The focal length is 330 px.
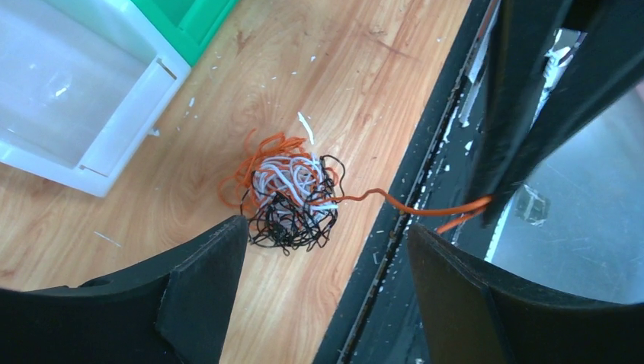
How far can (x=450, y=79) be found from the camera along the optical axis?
0.396 meters

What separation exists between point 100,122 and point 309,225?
0.188 m

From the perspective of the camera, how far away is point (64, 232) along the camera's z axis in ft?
0.834

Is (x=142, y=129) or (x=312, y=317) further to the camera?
(x=312, y=317)

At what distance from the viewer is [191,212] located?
287 mm

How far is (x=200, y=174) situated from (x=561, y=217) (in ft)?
1.529

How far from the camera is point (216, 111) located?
11.72 inches

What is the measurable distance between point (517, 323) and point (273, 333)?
28.2cm

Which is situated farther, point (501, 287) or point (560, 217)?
point (560, 217)

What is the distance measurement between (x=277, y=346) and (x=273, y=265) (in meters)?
0.076

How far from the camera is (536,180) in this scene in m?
0.429

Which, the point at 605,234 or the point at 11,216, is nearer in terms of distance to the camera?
the point at 11,216

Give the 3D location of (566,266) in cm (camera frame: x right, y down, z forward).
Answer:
(33.6, 11.7, 44.0)

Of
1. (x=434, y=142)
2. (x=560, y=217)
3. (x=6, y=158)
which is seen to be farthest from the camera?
(x=560, y=217)

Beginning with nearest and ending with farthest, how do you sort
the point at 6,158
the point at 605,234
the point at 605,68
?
the point at 605,68 < the point at 6,158 < the point at 605,234

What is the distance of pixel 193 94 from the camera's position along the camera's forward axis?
11.51 inches

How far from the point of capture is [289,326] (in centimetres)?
31.1

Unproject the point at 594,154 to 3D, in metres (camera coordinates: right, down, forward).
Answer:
(0.405, -0.040, 0.476)

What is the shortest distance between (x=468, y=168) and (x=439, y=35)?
16.3 cm

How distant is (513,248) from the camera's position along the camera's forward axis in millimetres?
409

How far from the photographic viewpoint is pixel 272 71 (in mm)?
318

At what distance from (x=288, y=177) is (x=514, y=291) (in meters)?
0.211

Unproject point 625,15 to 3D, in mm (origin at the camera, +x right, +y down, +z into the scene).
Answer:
(63, -35, 67)
